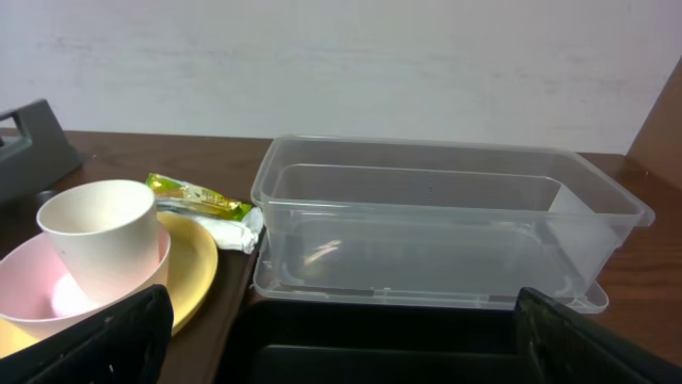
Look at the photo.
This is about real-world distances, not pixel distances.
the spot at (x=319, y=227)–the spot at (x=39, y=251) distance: 23 cm.
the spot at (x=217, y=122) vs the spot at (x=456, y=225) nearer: The spot at (x=456, y=225).
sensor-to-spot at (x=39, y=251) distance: 28 cm.
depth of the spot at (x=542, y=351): 8 cm.
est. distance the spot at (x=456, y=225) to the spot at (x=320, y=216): 11 cm.
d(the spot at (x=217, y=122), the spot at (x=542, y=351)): 60 cm.
